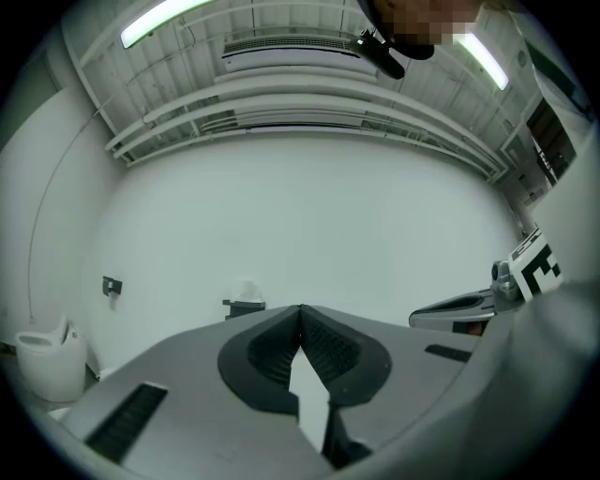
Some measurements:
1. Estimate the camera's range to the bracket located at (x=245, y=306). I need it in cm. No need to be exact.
Estimated at 52 centimetres.
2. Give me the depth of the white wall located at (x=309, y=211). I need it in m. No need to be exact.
The white wall located at (x=309, y=211) sits about 0.82 metres away.
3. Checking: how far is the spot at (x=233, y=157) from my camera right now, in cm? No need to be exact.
Close to 106 centimetres.
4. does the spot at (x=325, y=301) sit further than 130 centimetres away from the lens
no
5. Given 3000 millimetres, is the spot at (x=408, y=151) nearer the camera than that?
yes
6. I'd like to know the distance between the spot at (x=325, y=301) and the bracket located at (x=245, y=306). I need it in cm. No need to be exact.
About 36 centimetres.
